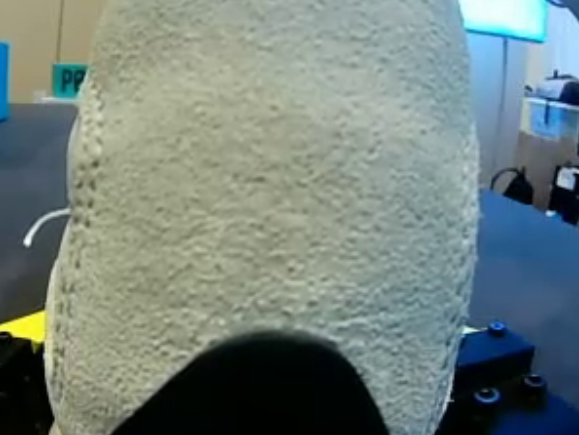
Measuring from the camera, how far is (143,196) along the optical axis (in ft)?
0.154

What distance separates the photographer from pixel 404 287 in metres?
0.050

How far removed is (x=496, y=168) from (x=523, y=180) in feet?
0.714

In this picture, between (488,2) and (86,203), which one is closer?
(86,203)

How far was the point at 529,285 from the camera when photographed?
0.220m

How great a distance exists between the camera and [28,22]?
1886 mm

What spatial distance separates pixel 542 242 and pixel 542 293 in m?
0.101

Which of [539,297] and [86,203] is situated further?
[539,297]

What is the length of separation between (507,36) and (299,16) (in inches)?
80.30

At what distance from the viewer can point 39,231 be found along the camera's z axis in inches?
8.56

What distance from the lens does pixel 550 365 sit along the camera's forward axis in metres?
0.146

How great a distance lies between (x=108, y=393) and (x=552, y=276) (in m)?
0.273

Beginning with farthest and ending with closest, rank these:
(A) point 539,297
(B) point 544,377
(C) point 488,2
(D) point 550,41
1. (D) point 550,41
2. (C) point 488,2
3. (A) point 539,297
4. (B) point 544,377

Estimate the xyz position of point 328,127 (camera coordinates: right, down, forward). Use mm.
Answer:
(5, -11, 48)

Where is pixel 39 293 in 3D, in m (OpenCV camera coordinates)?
(-0.110, 0.038, 0.159)

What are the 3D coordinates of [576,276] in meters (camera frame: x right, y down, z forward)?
(0.198, 0.048, 0.232)

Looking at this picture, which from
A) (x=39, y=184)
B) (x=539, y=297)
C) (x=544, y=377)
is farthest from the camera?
(x=39, y=184)

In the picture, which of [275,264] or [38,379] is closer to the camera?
[275,264]

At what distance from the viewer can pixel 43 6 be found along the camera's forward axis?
187.6 centimetres

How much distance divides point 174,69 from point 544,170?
304.1 cm

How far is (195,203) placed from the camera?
47mm

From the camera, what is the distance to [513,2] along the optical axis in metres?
1.536
